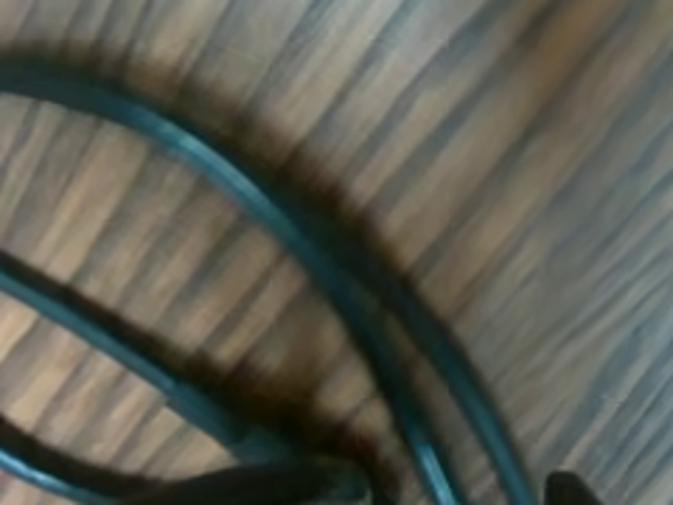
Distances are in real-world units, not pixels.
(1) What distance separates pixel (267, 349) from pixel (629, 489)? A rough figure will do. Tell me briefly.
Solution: Roughly 5 centimeters.
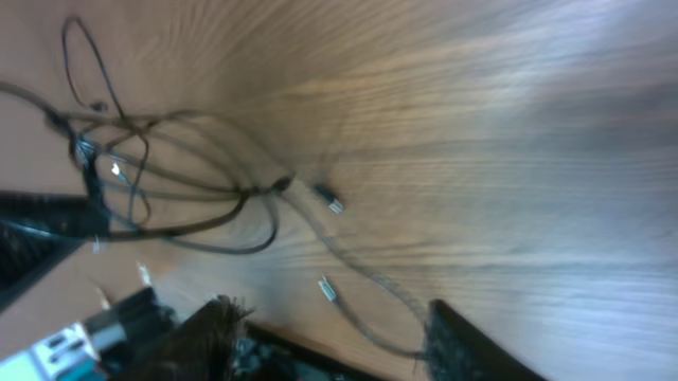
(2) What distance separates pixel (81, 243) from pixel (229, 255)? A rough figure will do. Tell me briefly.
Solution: Roughly 37 centimeters.
